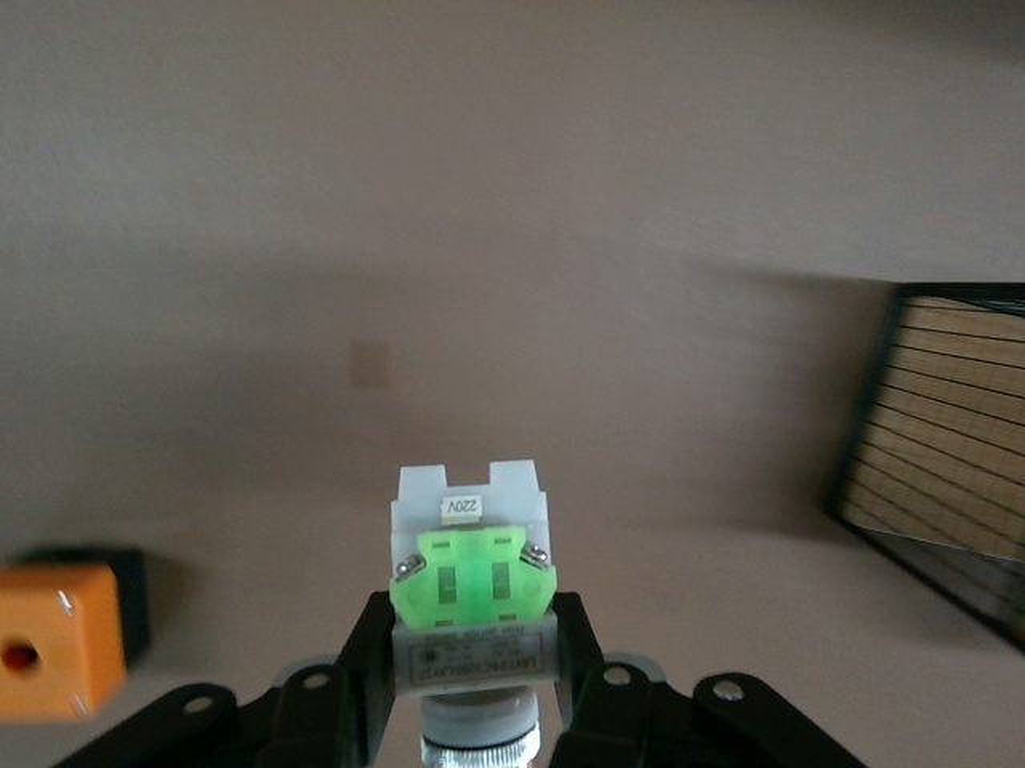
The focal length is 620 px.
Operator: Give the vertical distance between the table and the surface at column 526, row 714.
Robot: Its height is 25.8 centimeters.
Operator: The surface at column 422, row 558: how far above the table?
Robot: Its height is 25.4 centimeters.
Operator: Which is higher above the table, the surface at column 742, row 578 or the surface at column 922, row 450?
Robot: It's the surface at column 922, row 450.
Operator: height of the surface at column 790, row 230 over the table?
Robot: Its height is 0.0 centimeters.
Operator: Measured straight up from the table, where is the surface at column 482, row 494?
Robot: Its height is 24.4 centimeters.
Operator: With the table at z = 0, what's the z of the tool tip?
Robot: The tips are 23.4 centimeters up.
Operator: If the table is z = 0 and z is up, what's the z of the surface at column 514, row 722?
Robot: It's 26.1 centimeters up.
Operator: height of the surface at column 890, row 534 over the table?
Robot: It's 4.6 centimeters up.
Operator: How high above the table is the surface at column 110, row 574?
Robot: It's 3.1 centimeters up.
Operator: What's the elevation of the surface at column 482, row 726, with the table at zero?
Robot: It's 26.2 centimeters up.
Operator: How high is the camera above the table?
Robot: The camera is at 38.4 centimeters.
